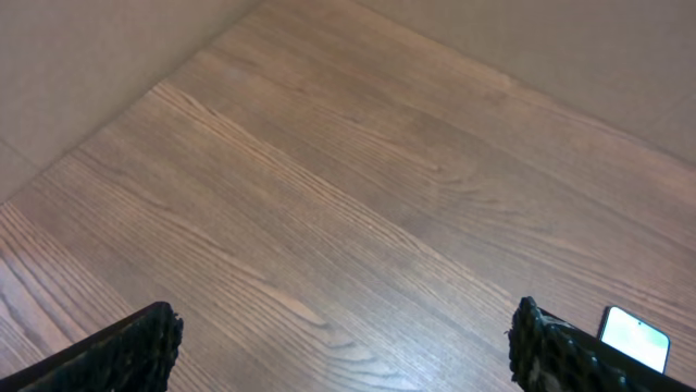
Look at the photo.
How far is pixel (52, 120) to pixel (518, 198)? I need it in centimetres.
Roughly 67.9 centimetres in a straight line.
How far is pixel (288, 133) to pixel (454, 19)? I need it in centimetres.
Roughly 36.7 centimetres in a straight line.
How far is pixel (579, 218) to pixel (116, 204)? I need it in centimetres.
Roughly 67.0 centimetres in a straight line.
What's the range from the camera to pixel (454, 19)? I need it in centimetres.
The camera is 63.5 centimetres from pixel (454, 19).
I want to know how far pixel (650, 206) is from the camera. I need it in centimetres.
About 53.6 centimetres from the camera.
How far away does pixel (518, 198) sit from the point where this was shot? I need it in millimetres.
Approximately 530 millimetres.
